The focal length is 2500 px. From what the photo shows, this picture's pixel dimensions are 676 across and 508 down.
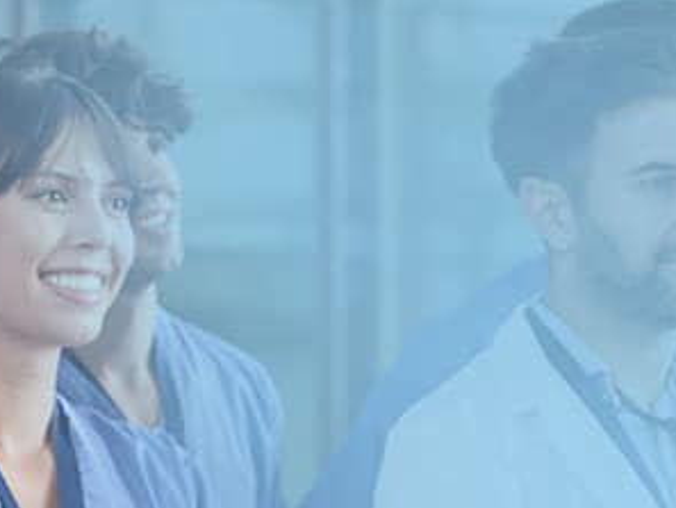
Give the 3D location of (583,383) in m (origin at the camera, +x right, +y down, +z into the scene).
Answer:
(0.29, 0.15, 3.02)

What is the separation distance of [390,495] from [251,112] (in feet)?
1.80

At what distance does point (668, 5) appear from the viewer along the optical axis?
2.97 metres

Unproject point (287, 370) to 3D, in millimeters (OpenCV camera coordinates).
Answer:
(-66, 154, 3325)

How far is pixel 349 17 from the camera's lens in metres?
3.28

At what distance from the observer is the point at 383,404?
3.24 metres

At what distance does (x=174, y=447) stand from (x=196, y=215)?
12.4 inches

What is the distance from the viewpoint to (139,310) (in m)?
3.38

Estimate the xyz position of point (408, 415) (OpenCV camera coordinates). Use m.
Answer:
(0.09, 0.21, 3.20)

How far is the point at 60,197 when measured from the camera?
131 inches

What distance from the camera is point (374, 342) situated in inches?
128

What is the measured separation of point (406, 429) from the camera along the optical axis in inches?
126

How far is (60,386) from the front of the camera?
336 cm

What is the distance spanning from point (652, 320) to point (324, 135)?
55cm

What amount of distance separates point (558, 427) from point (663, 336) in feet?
0.57

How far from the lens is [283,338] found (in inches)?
131

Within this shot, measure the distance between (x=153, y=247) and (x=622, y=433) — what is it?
729 mm

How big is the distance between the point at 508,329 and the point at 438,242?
15 centimetres
